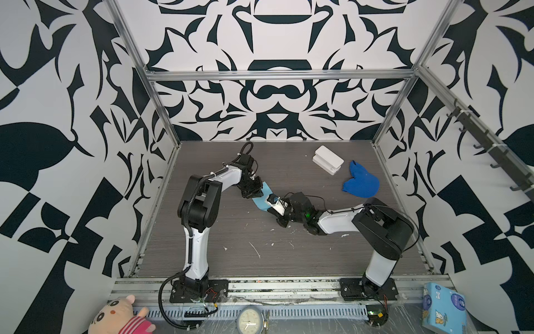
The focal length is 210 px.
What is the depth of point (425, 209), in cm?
90.9
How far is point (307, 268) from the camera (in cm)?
81.1
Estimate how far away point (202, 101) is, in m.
1.075
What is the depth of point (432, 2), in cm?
76.7
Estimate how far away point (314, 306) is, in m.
0.729
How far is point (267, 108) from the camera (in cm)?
112.0
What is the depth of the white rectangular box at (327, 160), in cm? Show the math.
Edge pixels: (314, 151), (340, 168)
Real span ≈ 15.8 cm
Span in the image = √((340 − 314)² + (168 − 151)²) = 31 px
Distance from the camera = focal length × real span ÷ span in the image = 210 × 15.8 ÷ 31 = 107.0 cm
